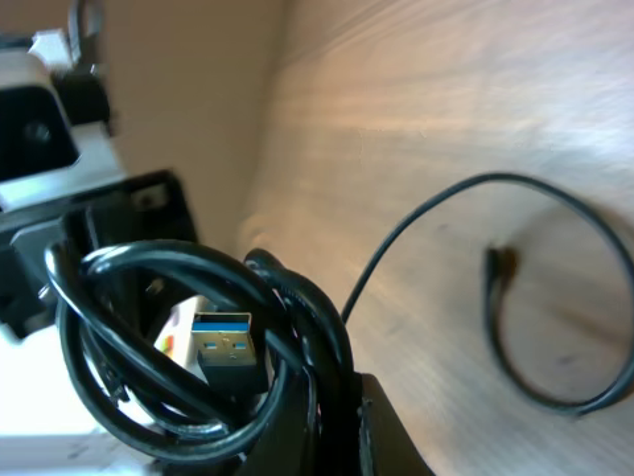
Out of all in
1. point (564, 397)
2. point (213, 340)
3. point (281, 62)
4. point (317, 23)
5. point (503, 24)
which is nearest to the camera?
point (213, 340)

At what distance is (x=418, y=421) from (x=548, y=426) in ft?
0.385

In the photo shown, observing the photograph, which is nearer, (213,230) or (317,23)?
(317,23)

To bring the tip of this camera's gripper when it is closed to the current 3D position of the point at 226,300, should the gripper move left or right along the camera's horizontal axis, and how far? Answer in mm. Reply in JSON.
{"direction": "left", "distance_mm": 24}

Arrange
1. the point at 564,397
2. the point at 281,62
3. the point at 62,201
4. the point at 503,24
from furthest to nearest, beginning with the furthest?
the point at 281,62 > the point at 503,24 > the point at 564,397 > the point at 62,201

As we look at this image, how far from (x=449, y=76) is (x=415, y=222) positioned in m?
0.124

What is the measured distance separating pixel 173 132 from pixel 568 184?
78.1 cm

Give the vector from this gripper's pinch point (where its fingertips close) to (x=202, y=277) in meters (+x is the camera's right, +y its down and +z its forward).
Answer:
(-0.030, -0.026, 0.002)

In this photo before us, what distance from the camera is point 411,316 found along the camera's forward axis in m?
0.350

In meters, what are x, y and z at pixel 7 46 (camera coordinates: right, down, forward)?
(-0.117, -0.072, 0.166)

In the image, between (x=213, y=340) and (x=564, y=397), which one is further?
(x=564, y=397)

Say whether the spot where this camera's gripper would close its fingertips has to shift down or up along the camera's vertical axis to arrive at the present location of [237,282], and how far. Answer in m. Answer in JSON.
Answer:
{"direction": "up", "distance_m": 0.025}

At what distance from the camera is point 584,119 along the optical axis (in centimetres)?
23.0

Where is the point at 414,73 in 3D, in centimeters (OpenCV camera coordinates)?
(9.1, -15.4, 39.6)

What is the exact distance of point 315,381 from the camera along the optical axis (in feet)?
0.279

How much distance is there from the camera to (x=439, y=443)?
0.300 metres

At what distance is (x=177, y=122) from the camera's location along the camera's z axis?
86.1 centimetres

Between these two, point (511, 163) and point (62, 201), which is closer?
point (62, 201)

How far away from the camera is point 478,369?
0.276 meters

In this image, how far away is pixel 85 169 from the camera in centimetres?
19.8

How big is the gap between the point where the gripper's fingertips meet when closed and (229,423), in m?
0.026

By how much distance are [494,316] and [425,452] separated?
0.120 meters

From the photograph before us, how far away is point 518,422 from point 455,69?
0.868 ft

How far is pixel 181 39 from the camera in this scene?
0.823 meters

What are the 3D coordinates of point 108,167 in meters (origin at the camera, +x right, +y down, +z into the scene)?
(-0.099, -0.034, 0.208)

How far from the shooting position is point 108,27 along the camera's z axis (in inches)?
31.00

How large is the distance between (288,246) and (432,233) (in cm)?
33.5
